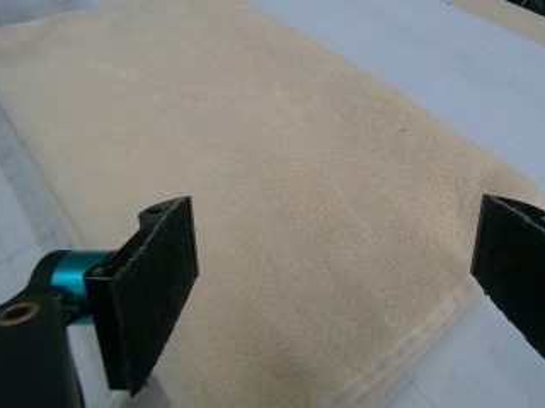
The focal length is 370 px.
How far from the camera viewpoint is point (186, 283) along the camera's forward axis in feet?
0.32

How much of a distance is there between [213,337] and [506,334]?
131 millimetres

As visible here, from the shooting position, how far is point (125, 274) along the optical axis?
0.07 m

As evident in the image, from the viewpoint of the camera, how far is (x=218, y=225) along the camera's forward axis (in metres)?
0.19

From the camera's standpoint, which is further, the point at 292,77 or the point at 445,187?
the point at 292,77

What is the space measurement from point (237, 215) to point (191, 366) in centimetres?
7.7

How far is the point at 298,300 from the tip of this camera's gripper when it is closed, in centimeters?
6.3

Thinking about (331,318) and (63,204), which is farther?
(63,204)

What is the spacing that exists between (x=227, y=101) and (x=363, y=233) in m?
0.14

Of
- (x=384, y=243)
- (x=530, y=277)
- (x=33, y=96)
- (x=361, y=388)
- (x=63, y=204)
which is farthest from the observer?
(x=33, y=96)

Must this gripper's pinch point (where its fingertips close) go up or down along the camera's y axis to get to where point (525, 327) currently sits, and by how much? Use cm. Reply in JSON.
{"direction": "down", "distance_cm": 1.9}

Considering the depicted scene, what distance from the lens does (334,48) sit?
0.28 meters

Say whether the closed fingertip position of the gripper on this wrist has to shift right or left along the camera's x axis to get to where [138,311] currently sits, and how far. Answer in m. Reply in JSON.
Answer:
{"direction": "left", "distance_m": 0.042}

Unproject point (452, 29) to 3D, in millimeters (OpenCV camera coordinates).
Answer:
(149, -144, 296)

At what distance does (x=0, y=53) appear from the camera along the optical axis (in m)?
0.27

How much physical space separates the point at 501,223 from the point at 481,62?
237 mm

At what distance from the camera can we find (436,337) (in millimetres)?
162

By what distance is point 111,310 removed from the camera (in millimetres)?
67

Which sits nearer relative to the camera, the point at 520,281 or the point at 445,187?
the point at 520,281

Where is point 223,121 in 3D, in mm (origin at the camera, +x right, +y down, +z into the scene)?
(-32, -55, 247)

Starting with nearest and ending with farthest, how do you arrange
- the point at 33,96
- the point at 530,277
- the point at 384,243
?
1. the point at 530,277
2. the point at 384,243
3. the point at 33,96

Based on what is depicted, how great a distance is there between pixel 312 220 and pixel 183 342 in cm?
8.3

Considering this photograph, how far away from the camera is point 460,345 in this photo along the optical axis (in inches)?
6.25

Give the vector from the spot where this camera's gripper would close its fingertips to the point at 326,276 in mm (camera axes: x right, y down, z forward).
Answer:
(9, 25, 58)

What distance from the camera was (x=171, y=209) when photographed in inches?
3.63

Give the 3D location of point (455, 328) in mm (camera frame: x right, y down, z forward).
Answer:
(84, 57, 163)

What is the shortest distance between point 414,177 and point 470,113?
0.09 m
